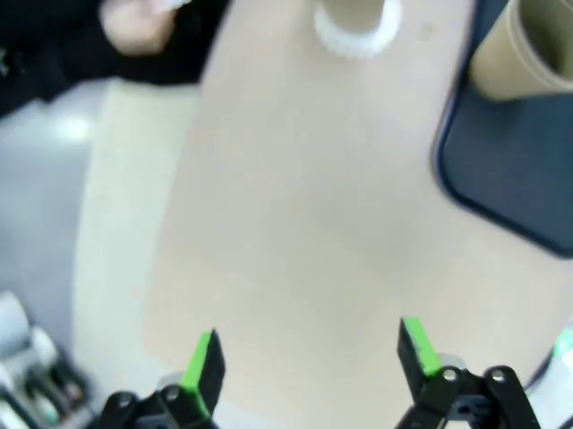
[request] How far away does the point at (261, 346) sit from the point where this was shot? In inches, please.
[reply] 17 inches
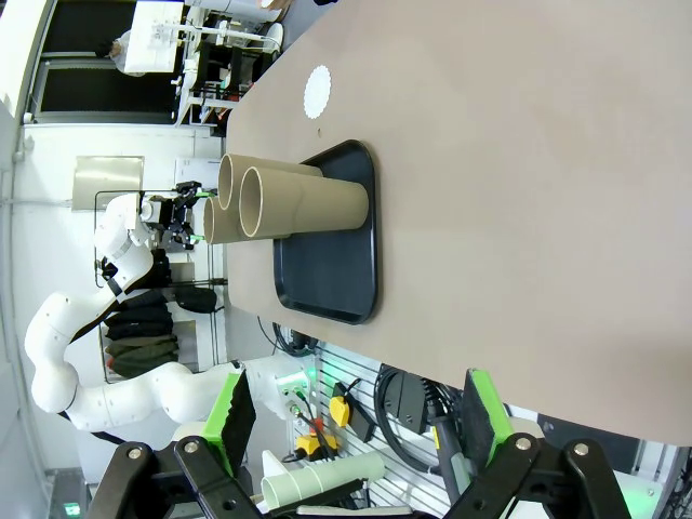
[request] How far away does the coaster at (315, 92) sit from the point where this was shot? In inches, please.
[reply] 25 inches
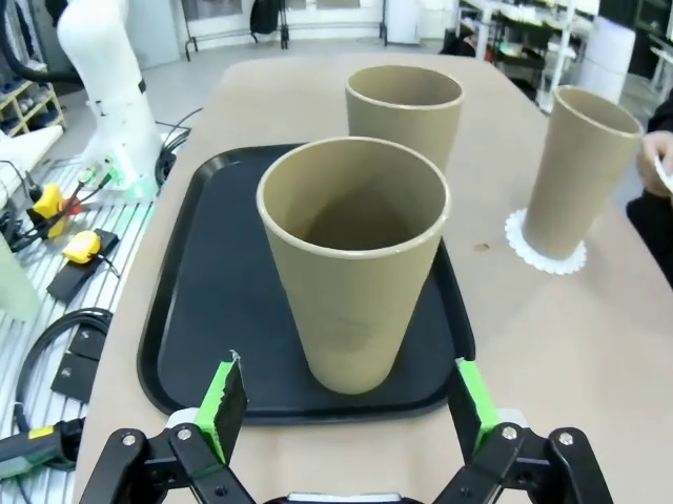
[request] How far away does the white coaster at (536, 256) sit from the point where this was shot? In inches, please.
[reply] 14 inches
